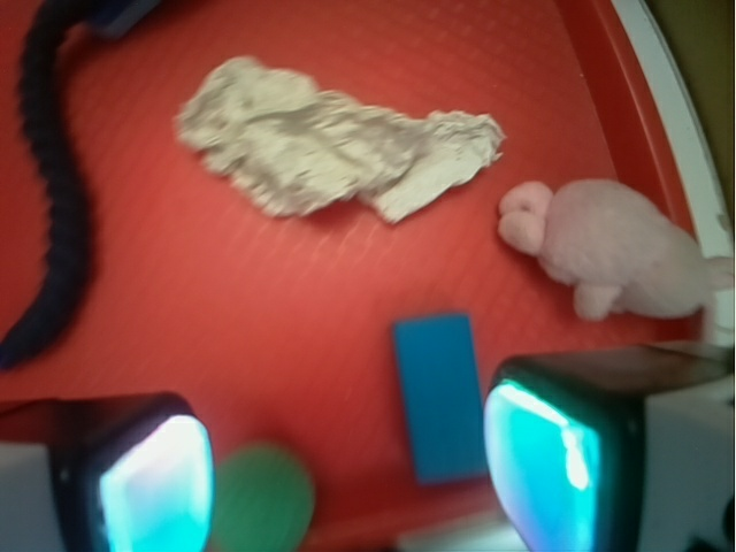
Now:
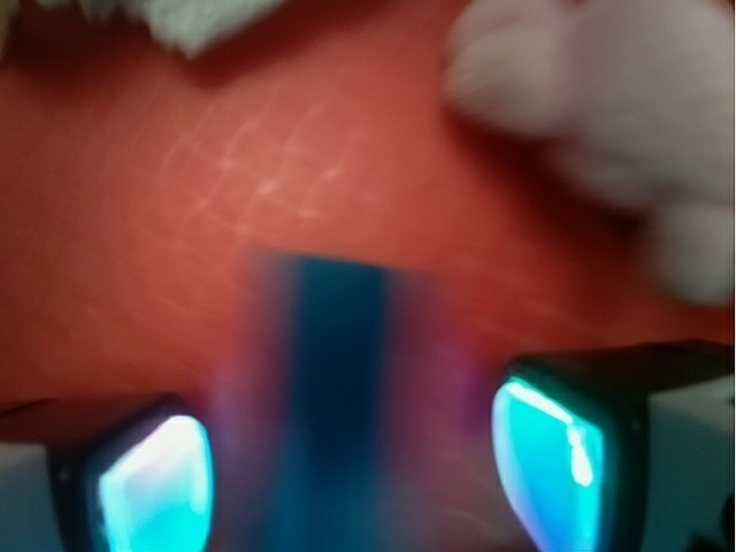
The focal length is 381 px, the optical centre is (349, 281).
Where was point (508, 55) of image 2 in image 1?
[522, 222]
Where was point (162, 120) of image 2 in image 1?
[374, 244]
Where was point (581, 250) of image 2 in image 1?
[558, 293]
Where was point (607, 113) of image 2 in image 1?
[556, 254]
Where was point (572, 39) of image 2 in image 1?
[547, 218]
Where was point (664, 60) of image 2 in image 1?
[577, 237]
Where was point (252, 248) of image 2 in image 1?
[415, 298]
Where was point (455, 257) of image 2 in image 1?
[500, 298]
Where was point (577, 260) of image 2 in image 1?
[557, 297]
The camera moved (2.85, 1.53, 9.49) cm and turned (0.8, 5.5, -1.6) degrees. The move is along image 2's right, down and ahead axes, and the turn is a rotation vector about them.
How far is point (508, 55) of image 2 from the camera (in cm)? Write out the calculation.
Match in image 1: (522, 222)
Lens distortion: too large to triangulate
Depth by eye ≈ 5.5 cm
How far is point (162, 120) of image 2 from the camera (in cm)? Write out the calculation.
Match in image 1: (374, 244)
Lens distortion: small
Corrected for the turn = (374, 244) rotated by (-0.8, -5.5, 1.6) degrees = (338, 250)
Shift in x = 338 - 162 = 176 px
Pixels from centre = 338 - 349 = -11 px
Depth = (focal length * move right - pixels from centre * move ahead) / shift = (381 * 2.85 - (-11) * 9.49) / 176 = (1085.85 - (-104.39)) / 176 = 1190.24 / 176 = 6.8 cm
